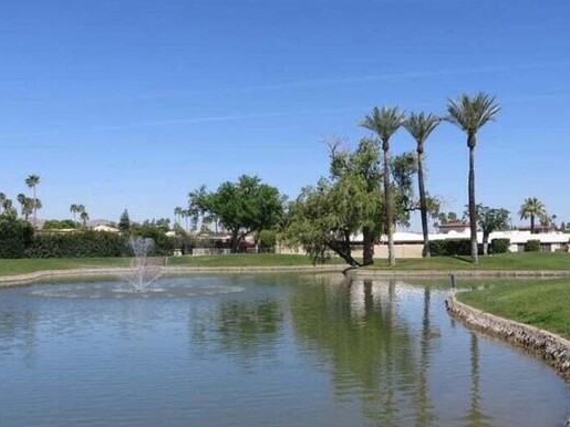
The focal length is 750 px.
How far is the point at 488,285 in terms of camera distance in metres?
42.1

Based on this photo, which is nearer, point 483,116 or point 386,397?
point 386,397

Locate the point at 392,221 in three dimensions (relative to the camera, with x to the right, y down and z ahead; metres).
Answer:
(8.91, 0.69, 62.39)

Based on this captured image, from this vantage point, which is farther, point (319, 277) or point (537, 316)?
point (319, 277)

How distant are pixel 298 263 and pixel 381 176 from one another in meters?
13.5

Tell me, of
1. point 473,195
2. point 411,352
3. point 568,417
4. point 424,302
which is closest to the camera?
point 568,417

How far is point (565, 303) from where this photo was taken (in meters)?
22.2

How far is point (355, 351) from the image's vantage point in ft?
63.7

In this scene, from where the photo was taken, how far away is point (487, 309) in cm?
2582

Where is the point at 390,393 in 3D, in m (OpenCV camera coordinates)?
(2.00, 3.41, 14.25)

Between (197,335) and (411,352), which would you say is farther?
(197,335)

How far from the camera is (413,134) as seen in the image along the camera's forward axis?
65.2m

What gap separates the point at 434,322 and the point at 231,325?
22.8 feet

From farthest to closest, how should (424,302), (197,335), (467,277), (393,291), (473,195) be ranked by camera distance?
(473,195), (467,277), (393,291), (424,302), (197,335)

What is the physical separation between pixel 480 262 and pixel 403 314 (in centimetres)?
3211

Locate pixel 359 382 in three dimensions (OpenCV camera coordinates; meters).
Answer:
(1.51, 3.44, 15.30)

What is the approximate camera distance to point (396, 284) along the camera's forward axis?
46.8 metres

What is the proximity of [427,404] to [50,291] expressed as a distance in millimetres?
33614

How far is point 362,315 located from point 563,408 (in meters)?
15.3

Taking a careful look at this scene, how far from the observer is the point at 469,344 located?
20.6 m

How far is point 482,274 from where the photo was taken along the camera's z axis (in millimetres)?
53152

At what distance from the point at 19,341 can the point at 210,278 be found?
35.3 m

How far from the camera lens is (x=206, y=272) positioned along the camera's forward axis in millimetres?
66595
